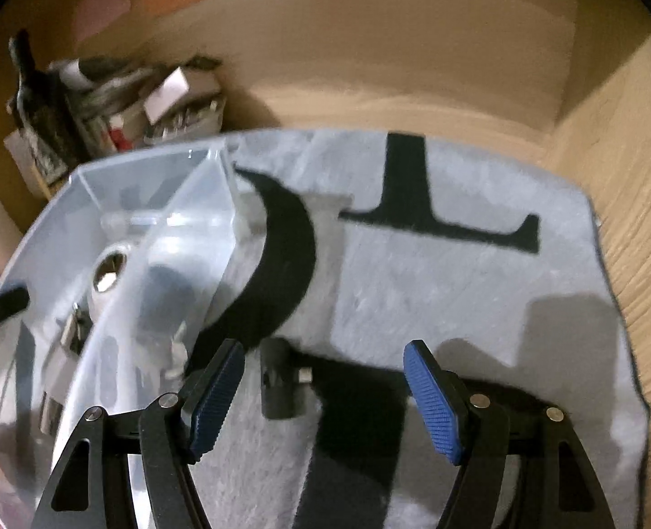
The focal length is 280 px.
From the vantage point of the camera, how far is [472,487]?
39 mm

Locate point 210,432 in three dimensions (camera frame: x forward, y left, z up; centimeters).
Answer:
(6.7, 3.4, -5.0)

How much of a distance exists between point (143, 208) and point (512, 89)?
0.40m

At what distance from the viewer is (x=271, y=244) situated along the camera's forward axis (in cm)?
19.2

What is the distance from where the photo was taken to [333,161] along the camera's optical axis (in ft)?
0.81

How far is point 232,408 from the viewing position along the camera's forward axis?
0.12 metres

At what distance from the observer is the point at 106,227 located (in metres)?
0.20

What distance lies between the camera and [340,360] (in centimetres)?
13.9

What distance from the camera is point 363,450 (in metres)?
0.11

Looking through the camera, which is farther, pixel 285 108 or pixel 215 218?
pixel 285 108

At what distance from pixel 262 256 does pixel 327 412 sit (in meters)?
0.11

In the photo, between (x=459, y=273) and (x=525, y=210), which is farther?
(x=525, y=210)

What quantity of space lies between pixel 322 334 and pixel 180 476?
0.11m

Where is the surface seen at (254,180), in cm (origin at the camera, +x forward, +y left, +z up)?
(24.1, 6.4, 7.7)

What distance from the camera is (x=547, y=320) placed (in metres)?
0.14

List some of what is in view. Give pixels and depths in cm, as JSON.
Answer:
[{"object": "mat", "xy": [466, 293], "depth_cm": 15.9}, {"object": "bin", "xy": [222, 180], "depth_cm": 15.9}]

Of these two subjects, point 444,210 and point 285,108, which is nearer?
point 444,210

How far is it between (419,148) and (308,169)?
0.11m
